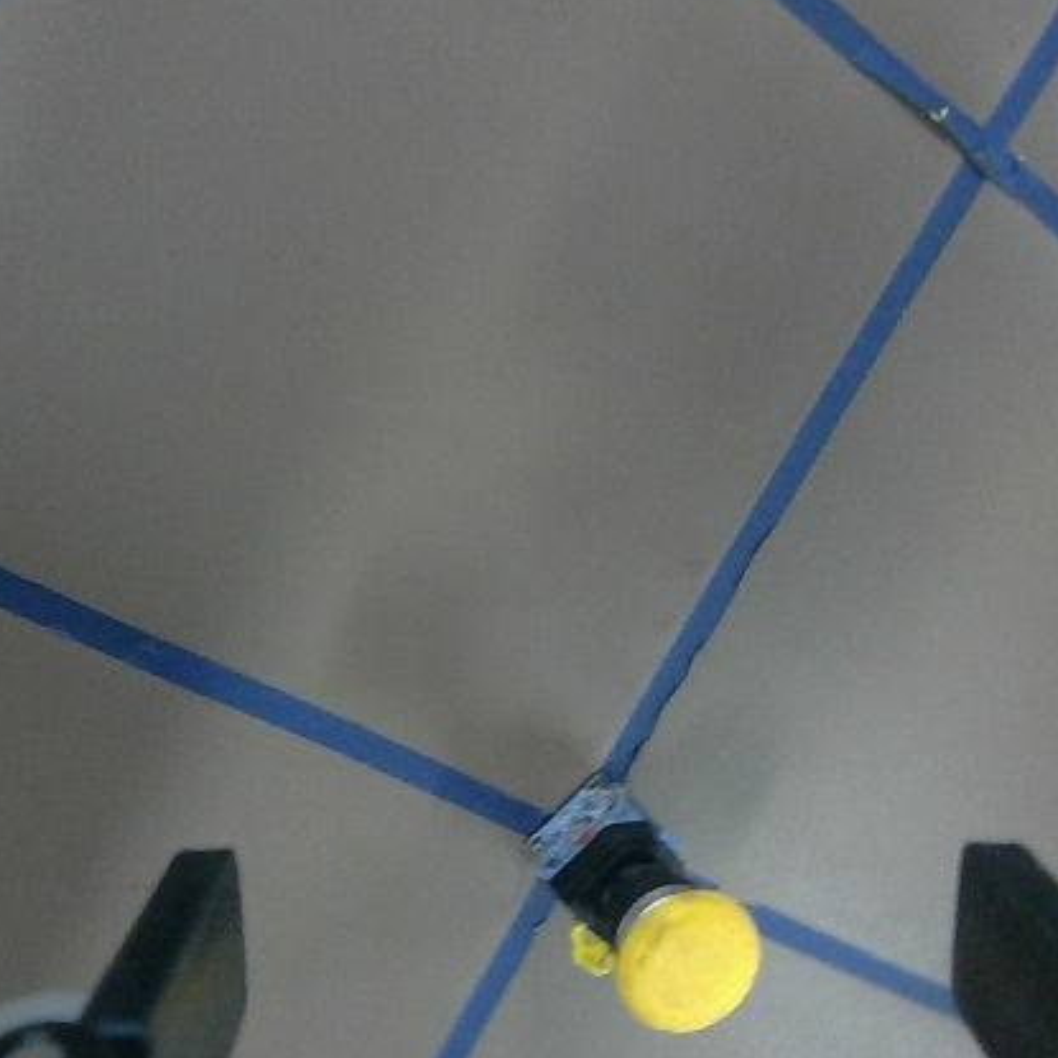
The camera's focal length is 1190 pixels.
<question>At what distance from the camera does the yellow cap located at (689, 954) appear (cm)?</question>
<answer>32.7</answer>
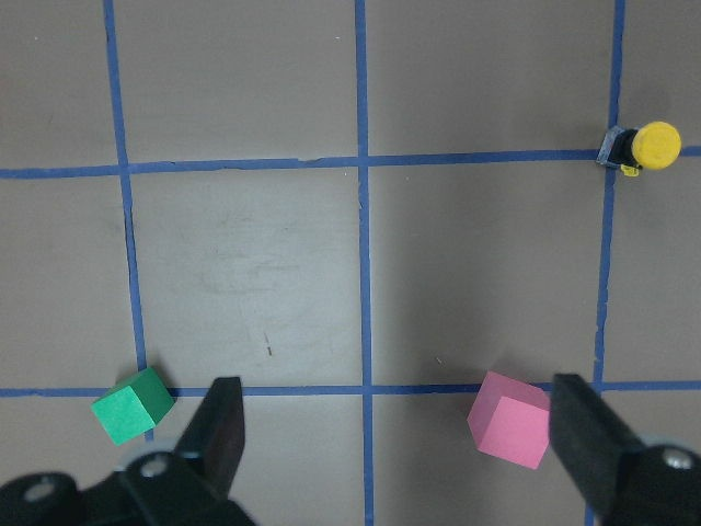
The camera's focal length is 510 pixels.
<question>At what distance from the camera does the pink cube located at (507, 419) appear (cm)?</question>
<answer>46.8</answer>
